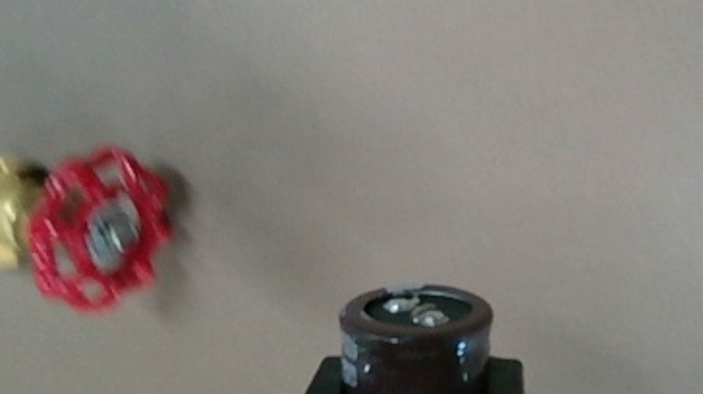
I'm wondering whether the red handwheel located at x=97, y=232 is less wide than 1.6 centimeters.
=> No
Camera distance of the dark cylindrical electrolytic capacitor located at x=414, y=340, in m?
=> Its depth is about 0.137 meters.
